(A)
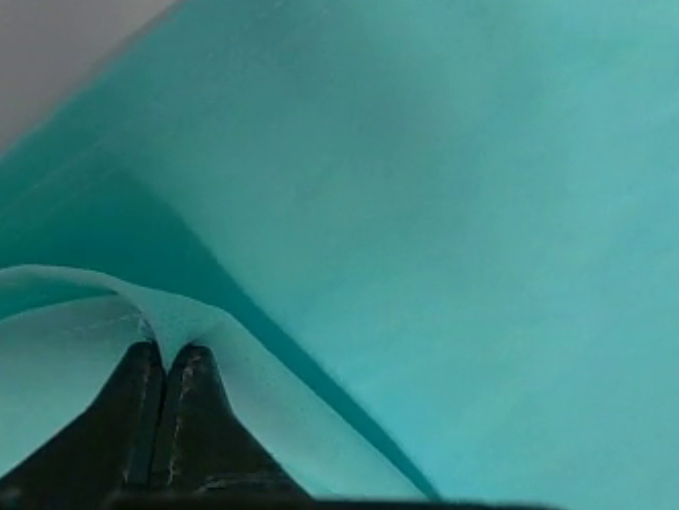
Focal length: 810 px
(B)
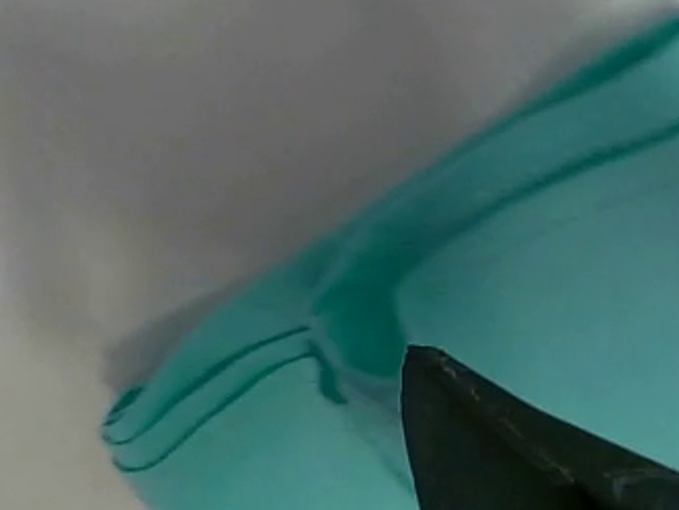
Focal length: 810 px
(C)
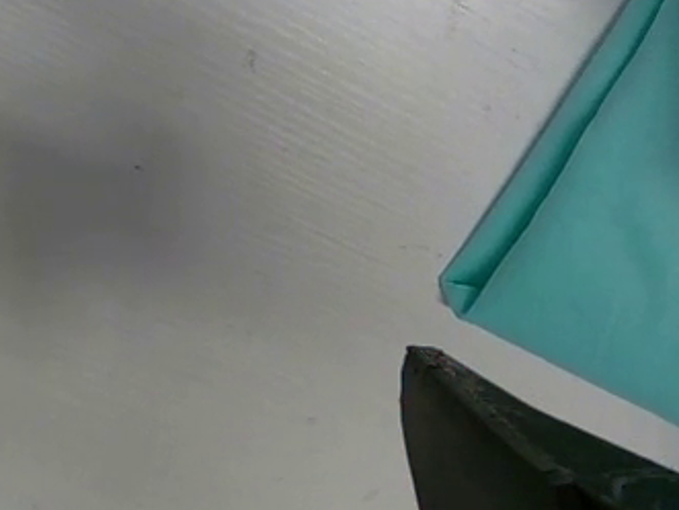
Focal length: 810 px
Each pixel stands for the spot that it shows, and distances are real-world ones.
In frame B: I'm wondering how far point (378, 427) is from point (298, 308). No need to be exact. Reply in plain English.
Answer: The distance of point (298, 308) from point (378, 427) is about 43 millimetres.
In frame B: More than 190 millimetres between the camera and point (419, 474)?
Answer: Nope
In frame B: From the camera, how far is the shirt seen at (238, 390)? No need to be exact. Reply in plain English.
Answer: The camera depth at the shirt seen at (238, 390) is 218 millimetres.
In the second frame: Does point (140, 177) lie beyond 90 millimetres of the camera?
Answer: Yep
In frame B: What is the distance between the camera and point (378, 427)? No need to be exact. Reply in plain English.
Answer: From where the picture was taken, point (378, 427) is about 219 millimetres away.
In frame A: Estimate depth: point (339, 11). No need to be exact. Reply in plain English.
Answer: The z-distance from the camera to point (339, 11) is 150 millimetres.
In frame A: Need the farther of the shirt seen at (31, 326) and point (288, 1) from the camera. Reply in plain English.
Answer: Of the shirt seen at (31, 326) and point (288, 1), the one sitting further away is the shirt seen at (31, 326).
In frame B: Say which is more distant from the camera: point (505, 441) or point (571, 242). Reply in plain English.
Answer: Of point (505, 441) and point (571, 242), the camera is farther from point (571, 242).
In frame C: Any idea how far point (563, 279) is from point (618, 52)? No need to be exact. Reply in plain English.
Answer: Measured point to point, point (563, 279) and point (618, 52) are 76 millimetres apart.
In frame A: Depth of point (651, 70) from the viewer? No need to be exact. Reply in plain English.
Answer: The z-distance from the camera to point (651, 70) is 170 millimetres.
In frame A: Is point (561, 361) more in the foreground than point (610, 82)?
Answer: Nope
